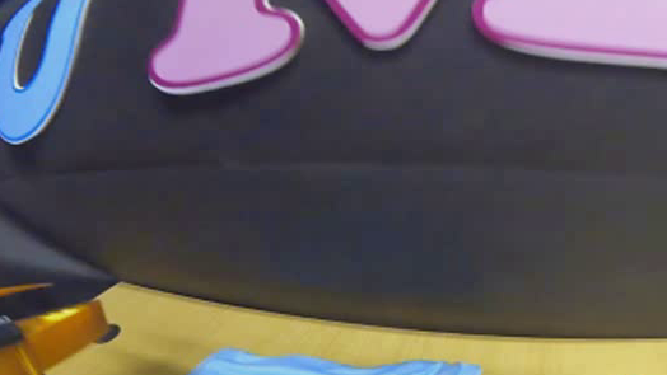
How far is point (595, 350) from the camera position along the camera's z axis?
0.296 m

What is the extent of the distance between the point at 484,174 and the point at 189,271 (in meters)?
0.386

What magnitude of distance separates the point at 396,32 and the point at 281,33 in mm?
76

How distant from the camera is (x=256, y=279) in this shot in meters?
0.418

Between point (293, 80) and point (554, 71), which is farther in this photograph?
point (293, 80)

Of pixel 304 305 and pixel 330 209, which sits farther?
pixel 304 305

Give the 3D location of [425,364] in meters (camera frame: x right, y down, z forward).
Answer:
(0.072, 0.177, 0.322)

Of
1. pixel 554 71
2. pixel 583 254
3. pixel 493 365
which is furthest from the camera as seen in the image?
pixel 493 365

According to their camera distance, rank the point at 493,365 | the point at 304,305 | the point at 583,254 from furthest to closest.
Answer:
1. the point at 304,305
2. the point at 493,365
3. the point at 583,254

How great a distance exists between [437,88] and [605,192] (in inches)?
5.19

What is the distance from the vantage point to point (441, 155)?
0.250 m

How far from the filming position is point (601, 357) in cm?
28.4

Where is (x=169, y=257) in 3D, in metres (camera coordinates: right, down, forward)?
(-0.214, 0.087, 0.479)

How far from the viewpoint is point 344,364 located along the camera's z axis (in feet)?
1.199

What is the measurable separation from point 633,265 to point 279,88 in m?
0.295

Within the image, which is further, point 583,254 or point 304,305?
point 304,305

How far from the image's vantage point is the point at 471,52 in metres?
0.206

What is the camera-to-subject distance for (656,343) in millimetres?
273

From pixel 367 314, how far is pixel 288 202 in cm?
15.3

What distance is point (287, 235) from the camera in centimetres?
35.0

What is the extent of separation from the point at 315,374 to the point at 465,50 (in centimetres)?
32.7

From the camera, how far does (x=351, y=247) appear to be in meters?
0.328

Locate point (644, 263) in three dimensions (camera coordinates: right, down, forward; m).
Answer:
(0.224, 0.062, 0.227)
